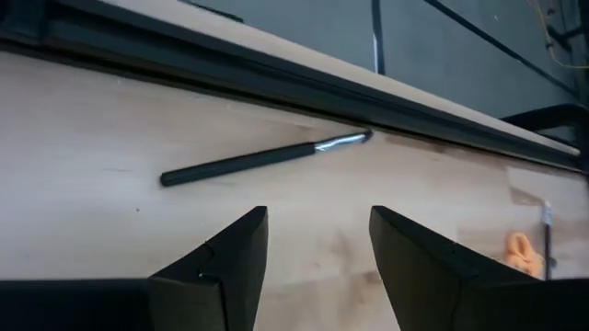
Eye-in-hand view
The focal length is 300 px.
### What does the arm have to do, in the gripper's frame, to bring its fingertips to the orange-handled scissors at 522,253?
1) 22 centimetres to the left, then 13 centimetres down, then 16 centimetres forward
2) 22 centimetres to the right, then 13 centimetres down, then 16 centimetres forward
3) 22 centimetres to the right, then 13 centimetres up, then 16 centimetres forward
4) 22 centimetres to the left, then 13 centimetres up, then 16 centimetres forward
2

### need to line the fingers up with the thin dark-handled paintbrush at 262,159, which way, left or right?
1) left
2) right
1

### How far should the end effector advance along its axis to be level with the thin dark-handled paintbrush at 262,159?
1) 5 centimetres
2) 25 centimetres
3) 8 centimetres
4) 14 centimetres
1

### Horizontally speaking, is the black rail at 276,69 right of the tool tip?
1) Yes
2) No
2

